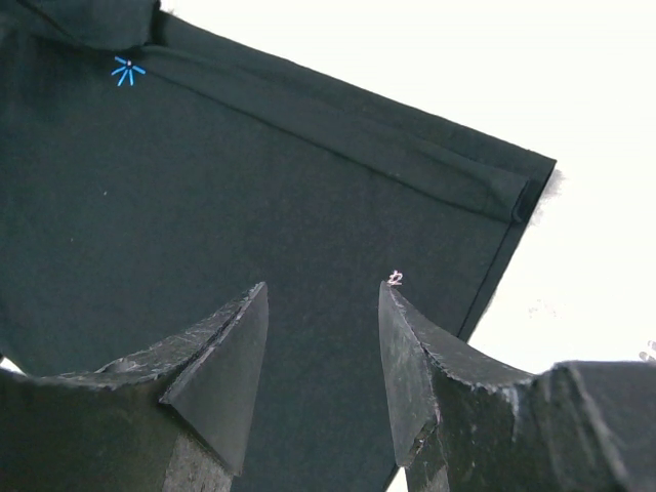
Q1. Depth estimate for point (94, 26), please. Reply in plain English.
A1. Approximately 47.5 cm.

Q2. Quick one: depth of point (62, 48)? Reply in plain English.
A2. 49.7 cm or so.

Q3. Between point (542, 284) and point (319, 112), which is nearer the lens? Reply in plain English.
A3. Pretty sure it's point (542, 284).

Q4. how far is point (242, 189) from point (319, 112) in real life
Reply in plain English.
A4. Somewhere around 10.4 cm.

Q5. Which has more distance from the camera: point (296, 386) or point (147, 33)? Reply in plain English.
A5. Point (147, 33) is the farther one.

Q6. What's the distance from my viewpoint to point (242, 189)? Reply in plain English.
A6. Around 39.0 cm.

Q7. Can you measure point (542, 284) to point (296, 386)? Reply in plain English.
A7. I'd say 21.4 cm.

